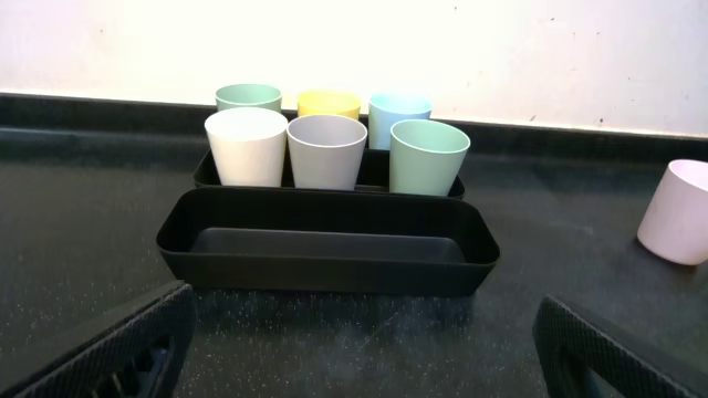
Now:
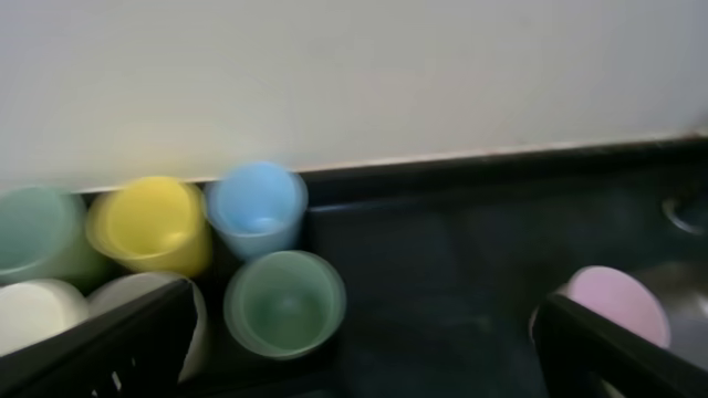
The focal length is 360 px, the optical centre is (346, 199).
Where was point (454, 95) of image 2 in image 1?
[542, 57]
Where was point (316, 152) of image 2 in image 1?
[436, 99]
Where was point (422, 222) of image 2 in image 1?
[518, 170]
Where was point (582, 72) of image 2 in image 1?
[645, 47]
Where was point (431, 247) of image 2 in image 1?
[529, 182]
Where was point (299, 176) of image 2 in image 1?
hidden
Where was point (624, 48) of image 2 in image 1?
[678, 27]
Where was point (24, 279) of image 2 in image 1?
[255, 106]
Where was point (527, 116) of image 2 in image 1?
[603, 87]
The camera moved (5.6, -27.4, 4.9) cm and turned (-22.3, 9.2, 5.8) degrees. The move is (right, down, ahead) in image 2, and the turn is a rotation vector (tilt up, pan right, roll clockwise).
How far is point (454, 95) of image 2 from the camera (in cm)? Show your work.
Same point in image 1: (542, 57)
Lens distortion: small
Without the rotation = (542, 57) rotated by (22.3, -9.2, -5.8) degrees = (490, -147)
Shift in y = -147 - 95 = -242 px
Pixels from centre = -147 - 199 = -346 px
Depth = (focal length · move down - pixels from centre · move ahead) / shift = (360 · (-27.4) - (-346) · 4.9) / (-242) = (-9864 - (-1695.4)) / (-242) = -8168.6 / (-242) = 33.8 cm
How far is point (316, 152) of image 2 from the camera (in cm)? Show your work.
Same point in image 1: (436, 99)
Lens distortion: small
Without the rotation = (436, 99) rotated by (22.3, -9.2, -5.8) degrees = (368, -83)
Shift in y = -83 - 152 = -235 px
Pixels from centre = -83 - 199 = -282 px
Depth = (focal length · move down - pixels from centre · move ahead) / shift = (360 · (-27.4) - (-282) · 4.9) / (-235) = (-9864 - (-1381.8)) / (-235) = -8482.2 / (-235) = 36.1 cm
